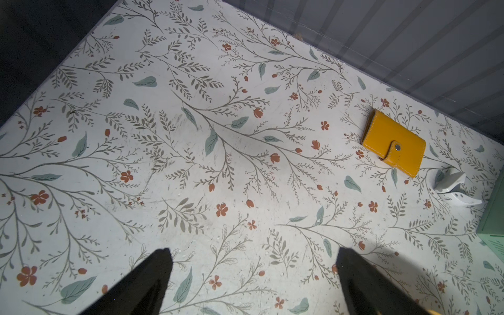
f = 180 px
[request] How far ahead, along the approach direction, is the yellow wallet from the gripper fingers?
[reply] 208 mm
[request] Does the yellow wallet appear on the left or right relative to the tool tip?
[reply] right
